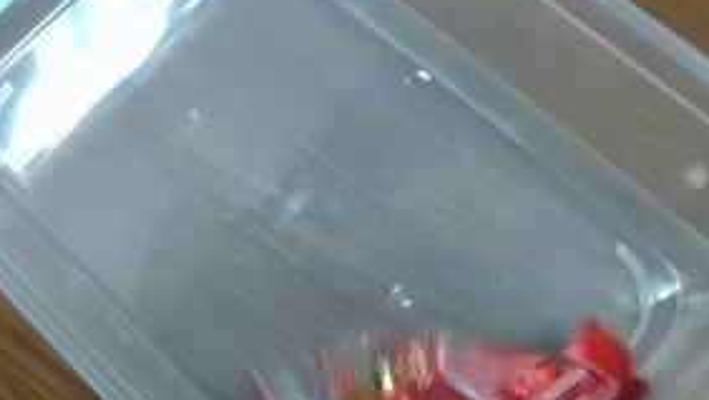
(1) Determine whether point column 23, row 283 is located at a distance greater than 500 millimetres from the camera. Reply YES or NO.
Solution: NO.
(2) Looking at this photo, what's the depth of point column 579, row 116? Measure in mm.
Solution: 314
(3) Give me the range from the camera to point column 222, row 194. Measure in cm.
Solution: 34.6
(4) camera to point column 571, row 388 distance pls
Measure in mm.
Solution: 301
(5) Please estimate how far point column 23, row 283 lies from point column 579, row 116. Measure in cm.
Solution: 20.6
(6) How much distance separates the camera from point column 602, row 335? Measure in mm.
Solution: 314
